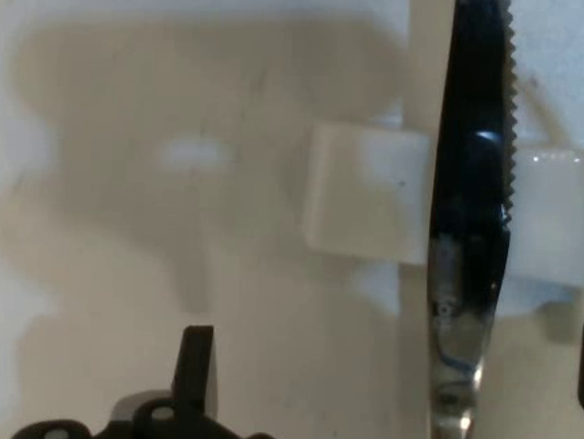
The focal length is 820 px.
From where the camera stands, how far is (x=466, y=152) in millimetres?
189

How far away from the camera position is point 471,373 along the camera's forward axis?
0.208 meters

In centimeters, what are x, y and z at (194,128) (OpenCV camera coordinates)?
(-2.5, -2.4, 21.0)

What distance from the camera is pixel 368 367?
0.716ft

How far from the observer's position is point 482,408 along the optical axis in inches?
8.56

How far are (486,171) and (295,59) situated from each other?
54 millimetres

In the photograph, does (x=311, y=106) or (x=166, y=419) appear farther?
(x=311, y=106)

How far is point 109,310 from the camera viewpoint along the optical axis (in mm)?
221

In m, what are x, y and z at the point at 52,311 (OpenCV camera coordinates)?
(-0.066, 0.025, 0.223)

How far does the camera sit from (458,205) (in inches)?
7.49

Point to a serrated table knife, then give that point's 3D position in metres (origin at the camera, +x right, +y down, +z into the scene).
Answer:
(470, 218), at (0.041, 0.000, 0.191)

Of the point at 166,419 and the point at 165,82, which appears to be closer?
the point at 166,419

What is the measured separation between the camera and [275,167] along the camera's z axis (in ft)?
0.691

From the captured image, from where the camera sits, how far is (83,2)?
20.7 centimetres

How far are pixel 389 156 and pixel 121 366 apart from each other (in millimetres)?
94

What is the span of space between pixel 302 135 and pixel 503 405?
0.284 ft

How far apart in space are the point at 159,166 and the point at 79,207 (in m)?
0.025

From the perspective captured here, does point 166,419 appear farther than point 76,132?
No
